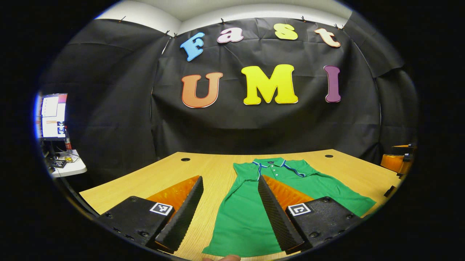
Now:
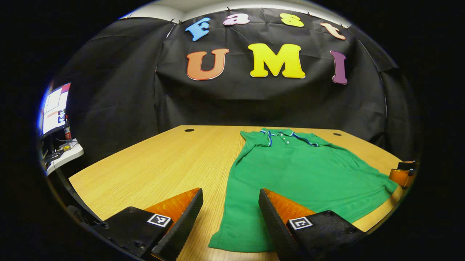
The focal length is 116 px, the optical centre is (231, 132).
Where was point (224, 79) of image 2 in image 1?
[218, 107]
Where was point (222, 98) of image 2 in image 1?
[217, 126]
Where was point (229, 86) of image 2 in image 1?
[223, 114]
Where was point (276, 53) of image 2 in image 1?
[269, 77]
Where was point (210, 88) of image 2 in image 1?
[205, 116]
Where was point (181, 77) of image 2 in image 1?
[177, 103]
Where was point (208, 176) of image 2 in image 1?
[201, 210]
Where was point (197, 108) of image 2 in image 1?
[193, 135]
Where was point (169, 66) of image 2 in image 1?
[165, 89]
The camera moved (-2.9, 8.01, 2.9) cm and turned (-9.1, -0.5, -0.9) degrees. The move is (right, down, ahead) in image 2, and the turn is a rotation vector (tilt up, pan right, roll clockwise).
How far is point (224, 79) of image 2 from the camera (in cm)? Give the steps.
In image 1: (218, 107)
Lens distortion: too large to triangulate
Depth by eye ≈ 64.8 cm
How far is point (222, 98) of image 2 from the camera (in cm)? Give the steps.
In image 1: (217, 126)
Lens distortion: too large to triangulate
Depth by eye ≈ 68.5 cm
